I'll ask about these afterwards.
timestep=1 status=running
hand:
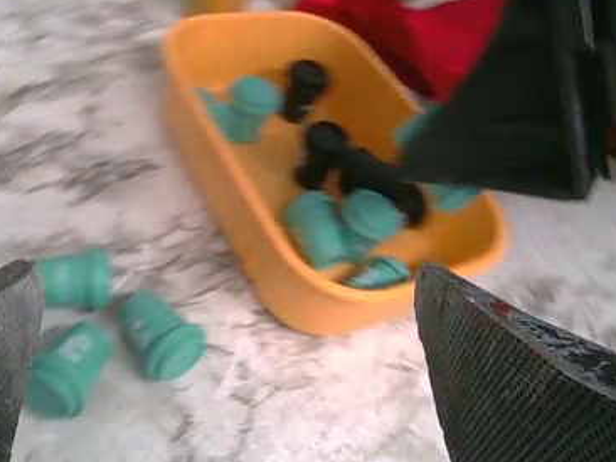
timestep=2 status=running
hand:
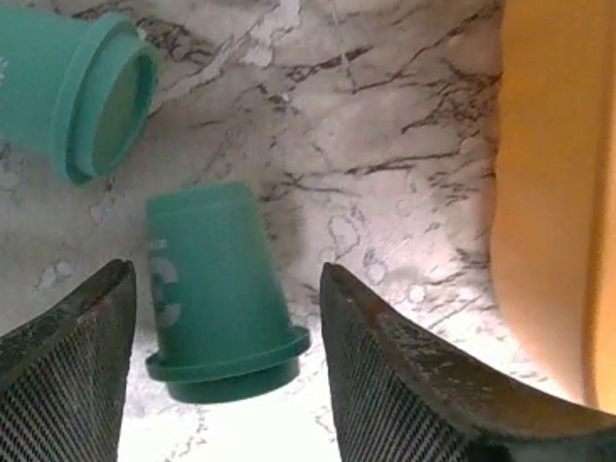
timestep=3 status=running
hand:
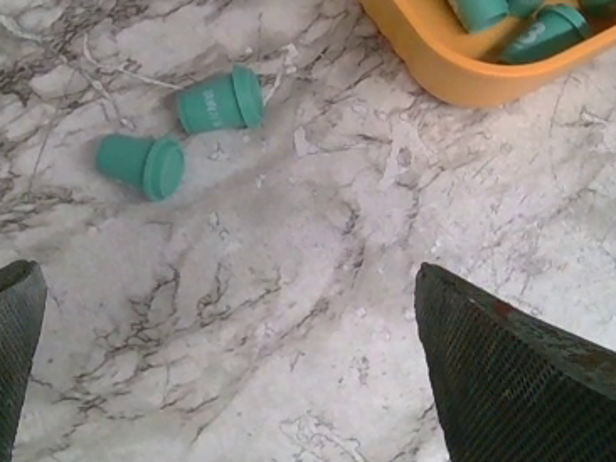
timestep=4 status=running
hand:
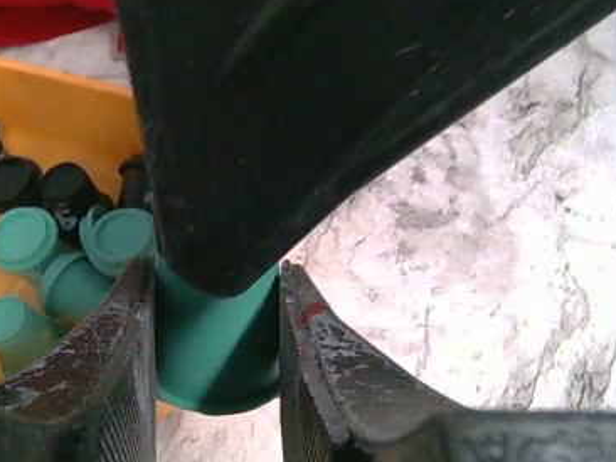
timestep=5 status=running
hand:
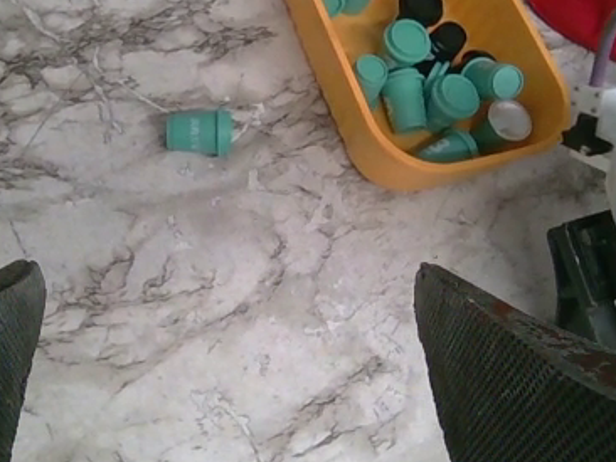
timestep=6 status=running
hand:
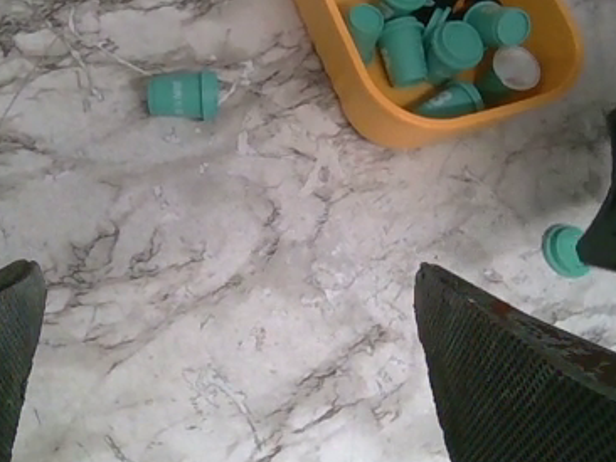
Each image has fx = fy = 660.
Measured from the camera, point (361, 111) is 16.7 in away.
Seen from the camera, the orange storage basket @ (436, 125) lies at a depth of 15.7 in.
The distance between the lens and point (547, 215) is 18.9 in.
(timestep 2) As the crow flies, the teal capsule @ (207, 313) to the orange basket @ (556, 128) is 2.9 in.
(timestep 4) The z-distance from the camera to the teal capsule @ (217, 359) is 5.2 in.
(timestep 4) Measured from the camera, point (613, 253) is 13.0 in away.
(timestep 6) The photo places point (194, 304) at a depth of 15.6 in.
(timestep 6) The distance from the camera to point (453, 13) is 18.9 in.
